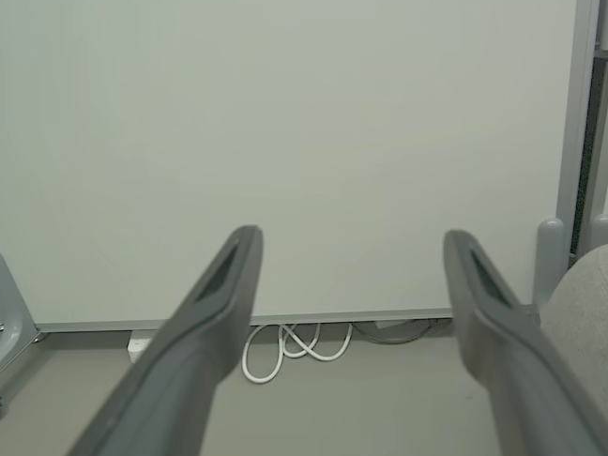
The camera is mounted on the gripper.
1. Give me the range from the camera to the point at column 563, row 54. [m] Digits only.
0.562
2. From this vantage point, how far off is the point at column 569, row 311 (m)? Digits only.
0.406
3. Please tell me whether the point at column 326, row 210 or the point at column 586, row 289 is farther from the camera.
point at column 326, row 210
4. I want to know how far the point at column 386, row 188 is from the camera. [m] Digits only.
0.687
5. how far is the point at column 326, row 210 from the point at column 133, row 146 in real life
[m] Digits only.
0.307
6. Between the point at column 133, row 146 and the point at column 576, row 15, which is further from where the shot was taken?
point at column 133, row 146
